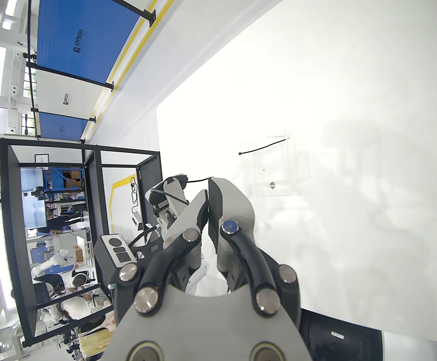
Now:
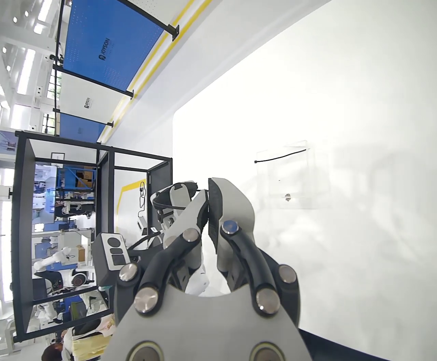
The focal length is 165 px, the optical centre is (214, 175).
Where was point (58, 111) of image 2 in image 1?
[36, 111]
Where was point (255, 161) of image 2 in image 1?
[239, 153]
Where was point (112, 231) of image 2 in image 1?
[109, 230]
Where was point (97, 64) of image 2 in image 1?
[72, 57]
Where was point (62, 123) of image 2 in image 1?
[42, 122]
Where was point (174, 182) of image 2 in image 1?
[164, 175]
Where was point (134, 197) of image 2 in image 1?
[125, 193]
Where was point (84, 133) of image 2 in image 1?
[67, 131]
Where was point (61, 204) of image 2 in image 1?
[51, 207]
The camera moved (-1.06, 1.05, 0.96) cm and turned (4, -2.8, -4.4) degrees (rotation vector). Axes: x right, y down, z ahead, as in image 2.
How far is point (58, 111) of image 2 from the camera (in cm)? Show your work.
Match in image 1: (36, 111)
Lens distortion: too large to triangulate
Depth ≈ 312.7 cm
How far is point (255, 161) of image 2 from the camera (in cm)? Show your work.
Match in image 1: (239, 153)
Lens distortion: small
Corrected for the turn = (239, 153) rotated by (-4, 2.8, 4.4) degrees = (248, 167)
Parallax in x = 248 − 255 = -7 px, too small to triangulate
Depth ≈ 37.0 cm
